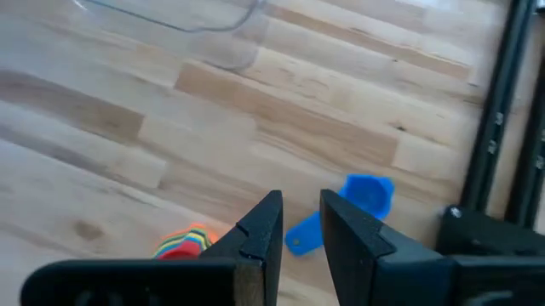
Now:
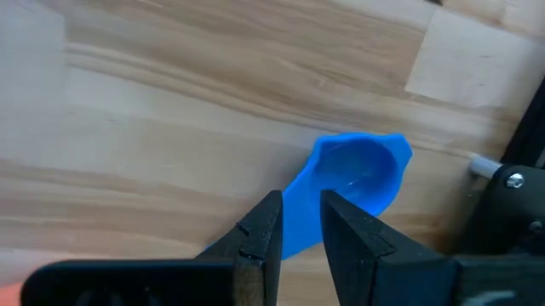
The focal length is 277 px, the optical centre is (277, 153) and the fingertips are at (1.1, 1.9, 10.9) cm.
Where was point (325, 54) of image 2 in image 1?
[352, 145]
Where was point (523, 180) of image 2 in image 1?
[460, 213]
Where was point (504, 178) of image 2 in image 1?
[450, 211]
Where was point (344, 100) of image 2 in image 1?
[361, 165]
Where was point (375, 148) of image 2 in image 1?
[376, 184]
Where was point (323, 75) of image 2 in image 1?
[350, 153]
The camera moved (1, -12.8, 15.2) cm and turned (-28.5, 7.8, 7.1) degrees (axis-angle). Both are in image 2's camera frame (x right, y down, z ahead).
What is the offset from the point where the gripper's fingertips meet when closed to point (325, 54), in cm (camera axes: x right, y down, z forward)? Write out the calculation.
Same point in image 1: (352, 145)
Lens distortion: small
Without the rotation = (352, 145) rotated by (28.5, -7.8, -7.1) degrees = (310, -14)
Parallax in y = -14 − 54 = -68 px
Pixels from centre = -14 − 153 = -167 px
Depth = (focal length × move down − pixels from centre × move ahead) ÷ parallax = (277 × (-12.8) − (-167) × 15.2) ÷ (-68) = (-3545.6 − (-2538.4)) ÷ (-68) = -1007.2 ÷ (-68) = 14.8 cm
Right of the camera = (x − centre x) × depth ÷ focal length = (325 − 277) × 14.8 ÷ 277 = 2.6 cm
Down from the camera = (y − centre y) × depth ÷ focal length = (54 − 153) × 14.8 ÷ 277 = -5.3 cm
From the fingertips = (right, down, depth) − fingertips = (2.6, -5.3, 14.8) − (1.1, 1.9, 10.9) = (1.5, -7.2, 3.9) cm
Would closing now pinch that exact spot? no
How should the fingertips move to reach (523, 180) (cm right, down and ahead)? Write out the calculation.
Same point in image 1: (460, 213)
Lens distortion: small
Without the rotation = (460, 213) rotated by (28.5, -7.8, -7.1) degrees = (412, 53)
Parallax in y = 53 − 180 = -127 px
Pixels from centre = 53 − 153 = -100 px
Depth = (focal length × move down − pixels from centre × move ahead) ÷ parallax = (277 × (-12.8) − (-100) × 15.2) ÷ (-127) = (-3545.6 − (-1520)) ÷ (-127) = -2025.6 ÷ (-127) = 15.9 cm
Right of the camera ≈ 14.3 cm
Down from the camera ≈ 1.6 cm
From the fingertips = (right, down, depth) − fingertips = (14.3, 1.6, 15.9) − (1.1, 1.9, 10.9) = (13.2, -0.3, 5.0) cm
Would closing now pinch that exact spot? no
